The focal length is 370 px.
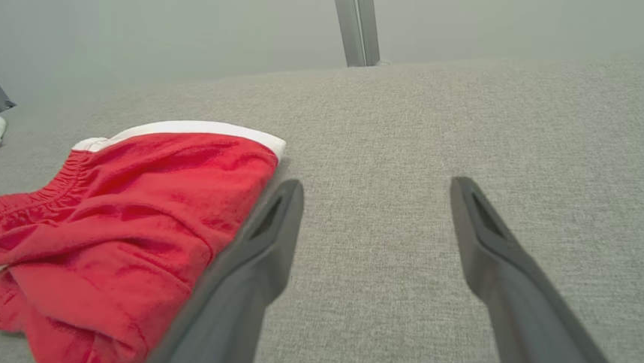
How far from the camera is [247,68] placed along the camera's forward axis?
2.722 ft

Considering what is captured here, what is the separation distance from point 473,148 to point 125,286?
23.0 cm

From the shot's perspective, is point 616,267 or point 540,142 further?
point 540,142

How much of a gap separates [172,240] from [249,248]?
13.9 cm

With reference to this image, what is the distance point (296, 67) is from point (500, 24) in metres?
0.42

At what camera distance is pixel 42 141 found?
1.416ft

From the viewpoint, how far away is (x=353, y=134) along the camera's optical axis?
306mm

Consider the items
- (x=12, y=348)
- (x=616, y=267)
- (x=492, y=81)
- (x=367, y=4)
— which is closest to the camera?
(x=616, y=267)

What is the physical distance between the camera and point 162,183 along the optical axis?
24.1 cm

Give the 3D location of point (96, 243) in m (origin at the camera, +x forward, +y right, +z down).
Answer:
(0.213, -0.121, 0.033)

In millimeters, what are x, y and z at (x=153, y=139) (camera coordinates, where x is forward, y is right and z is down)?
(268, -116, -29)

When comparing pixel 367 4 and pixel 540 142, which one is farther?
pixel 367 4

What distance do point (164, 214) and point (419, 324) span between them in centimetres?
15.1

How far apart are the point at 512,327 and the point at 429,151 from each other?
0.698 ft

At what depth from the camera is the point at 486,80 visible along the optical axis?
346 millimetres

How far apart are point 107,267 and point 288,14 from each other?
0.65 meters

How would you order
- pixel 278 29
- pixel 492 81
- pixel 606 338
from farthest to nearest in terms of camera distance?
pixel 278 29 → pixel 492 81 → pixel 606 338

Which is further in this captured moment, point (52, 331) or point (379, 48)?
point (379, 48)

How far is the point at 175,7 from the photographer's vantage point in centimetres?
77.8

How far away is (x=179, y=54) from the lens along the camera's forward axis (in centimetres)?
85.0

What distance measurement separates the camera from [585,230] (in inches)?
7.57

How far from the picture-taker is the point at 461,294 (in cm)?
18.3

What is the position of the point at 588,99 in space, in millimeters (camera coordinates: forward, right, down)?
(283, 224, -68)
